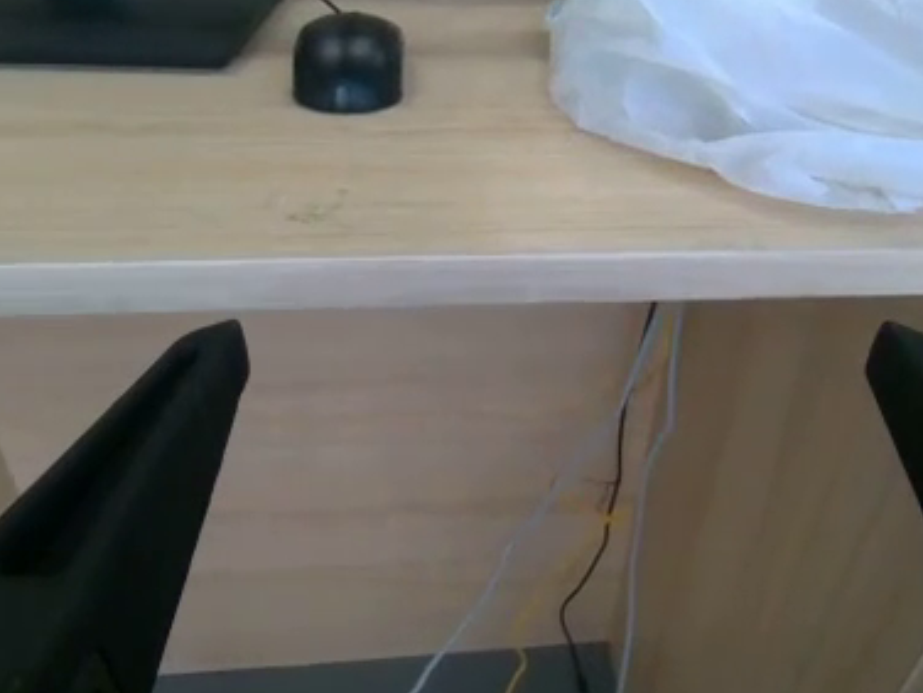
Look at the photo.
Q1. What depth would a depth sensor at the camera report for the mouse @ (349,43)?
A1. 361 mm.

Q2. Can you estimate how wide the mouse @ (349,43) actually is?
A2. 48 mm.

